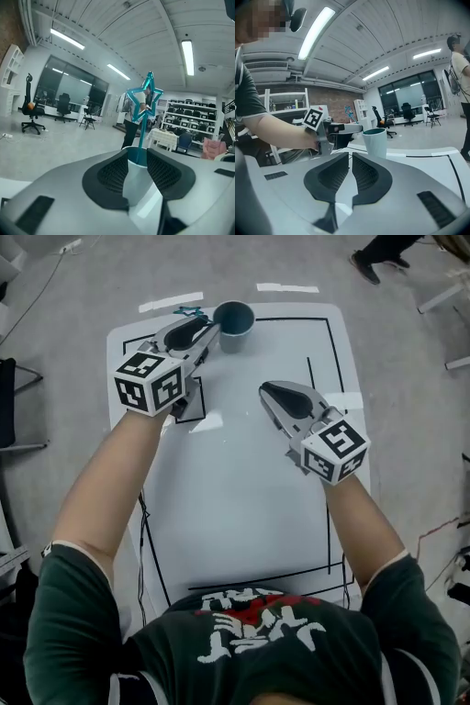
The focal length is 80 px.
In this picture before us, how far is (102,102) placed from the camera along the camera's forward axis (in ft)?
16.51

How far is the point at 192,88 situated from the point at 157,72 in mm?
1930

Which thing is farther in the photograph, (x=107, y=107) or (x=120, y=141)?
(x=107, y=107)

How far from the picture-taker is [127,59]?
2495 mm

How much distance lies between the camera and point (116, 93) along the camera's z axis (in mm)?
5330

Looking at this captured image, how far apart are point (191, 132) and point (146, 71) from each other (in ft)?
10.10

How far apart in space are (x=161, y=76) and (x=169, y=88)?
1196 mm

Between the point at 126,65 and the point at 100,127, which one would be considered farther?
the point at 100,127

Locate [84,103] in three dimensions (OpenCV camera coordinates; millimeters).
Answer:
(-1601, -633, 3803)

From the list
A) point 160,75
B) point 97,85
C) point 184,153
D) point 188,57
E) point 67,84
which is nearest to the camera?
point 188,57

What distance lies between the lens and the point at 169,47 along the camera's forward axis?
1278 millimetres

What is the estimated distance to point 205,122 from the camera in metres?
1.75

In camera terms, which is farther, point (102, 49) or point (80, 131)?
point (80, 131)

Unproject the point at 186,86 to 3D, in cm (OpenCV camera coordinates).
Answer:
(303.6, -142.3, 251.7)

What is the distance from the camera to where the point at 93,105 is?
15.463 feet

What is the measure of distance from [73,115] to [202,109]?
221.63 inches

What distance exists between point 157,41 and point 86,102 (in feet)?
12.09

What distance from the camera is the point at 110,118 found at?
15.915 ft

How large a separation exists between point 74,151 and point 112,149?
92.8cm

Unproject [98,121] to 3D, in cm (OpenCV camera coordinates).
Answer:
(-112.2, 21.4, 467.4)

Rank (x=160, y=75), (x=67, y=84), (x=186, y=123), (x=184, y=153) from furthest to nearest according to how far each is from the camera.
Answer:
1. (x=67, y=84)
2. (x=160, y=75)
3. (x=186, y=123)
4. (x=184, y=153)

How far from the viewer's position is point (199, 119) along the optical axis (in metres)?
1.88

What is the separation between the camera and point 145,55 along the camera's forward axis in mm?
1969
